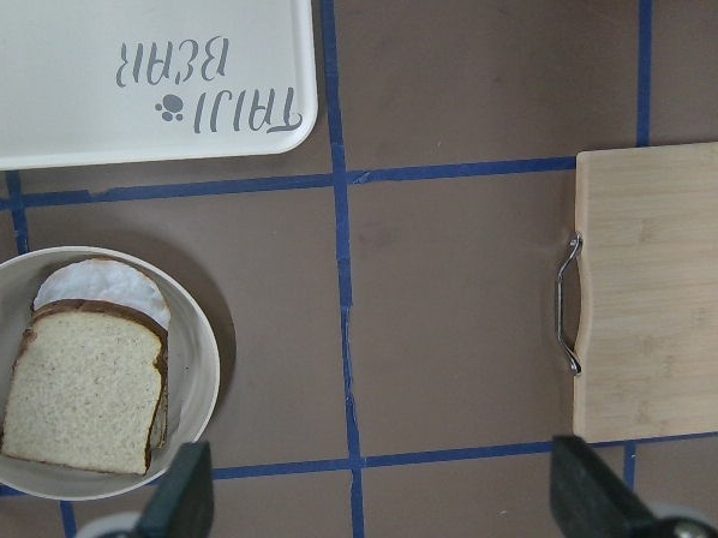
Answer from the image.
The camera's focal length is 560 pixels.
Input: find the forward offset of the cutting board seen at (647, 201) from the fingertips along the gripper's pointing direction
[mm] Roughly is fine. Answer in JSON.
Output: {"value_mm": 277}
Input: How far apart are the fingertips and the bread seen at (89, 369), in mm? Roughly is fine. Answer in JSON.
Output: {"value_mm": 306}
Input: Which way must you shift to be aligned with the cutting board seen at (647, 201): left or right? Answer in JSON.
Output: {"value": "right"}
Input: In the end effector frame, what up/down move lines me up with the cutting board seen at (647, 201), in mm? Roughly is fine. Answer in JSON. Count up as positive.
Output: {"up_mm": 65}
